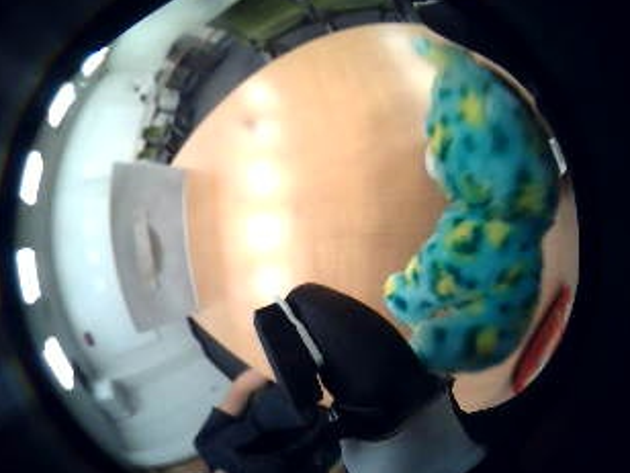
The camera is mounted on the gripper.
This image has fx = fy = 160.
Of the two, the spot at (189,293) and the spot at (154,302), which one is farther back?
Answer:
the spot at (189,293)
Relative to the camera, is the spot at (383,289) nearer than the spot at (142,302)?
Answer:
yes
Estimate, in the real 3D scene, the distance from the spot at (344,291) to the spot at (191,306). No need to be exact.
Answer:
~32 centimetres
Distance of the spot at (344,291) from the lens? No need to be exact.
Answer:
~13 centimetres
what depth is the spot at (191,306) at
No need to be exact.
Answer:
~25 centimetres
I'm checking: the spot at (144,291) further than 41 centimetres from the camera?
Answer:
no
